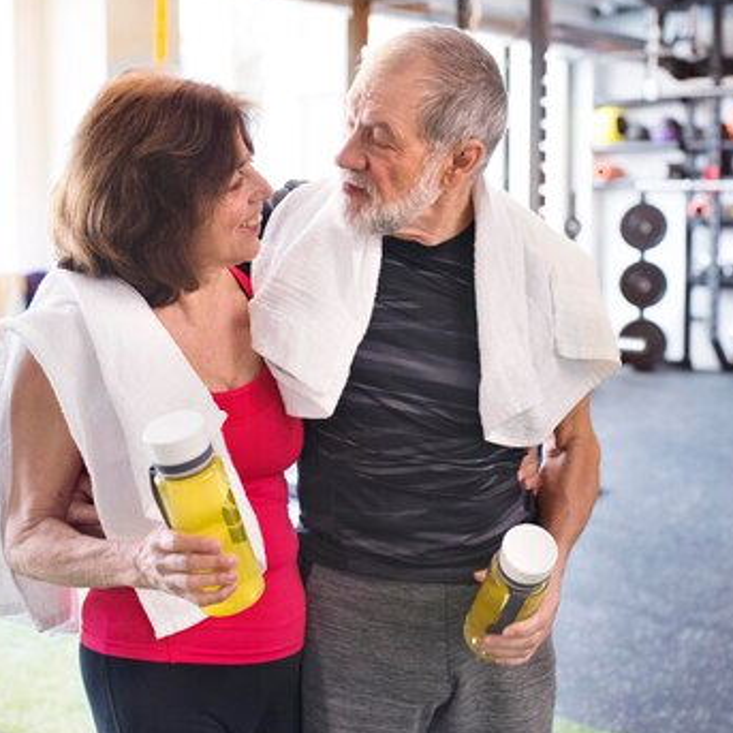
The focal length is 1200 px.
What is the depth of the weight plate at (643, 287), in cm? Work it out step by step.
Edge pixels: (640, 259), (640, 309)
True span ≈ 21.0 cm
Apparent span = 309 − 259 = 50 px
Depth = focal length × true span ÷ apparent span = 1200 × 21.0 ÷ 50 = 504.0 cm
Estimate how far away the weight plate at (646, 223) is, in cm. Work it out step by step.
Edge pixels: (643, 201), (643, 251)
True span ≈ 21.4 cm
Apparent span = 251 − 201 = 50 px
Depth = focal length × true span ÷ apparent span = 1200 × 21.4 ÷ 50 = 513.6 cm
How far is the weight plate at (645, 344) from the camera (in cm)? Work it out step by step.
Edge pixels: (643, 317), (643, 371)
True span ≈ 23.7 cm
Apparent span = 371 − 317 = 54 px
Depth = focal length × true span ÷ apparent span = 1200 × 23.7 ÷ 54 = 526.7 cm
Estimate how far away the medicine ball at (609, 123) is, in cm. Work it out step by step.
Edge pixels: (609, 105), (609, 145)
True span ≈ 30.2 cm
Apparent span = 145 − 105 = 40 px
Depth = focal length × true span ÷ apparent span = 1200 × 30.2 ÷ 40 = 906.0 cm
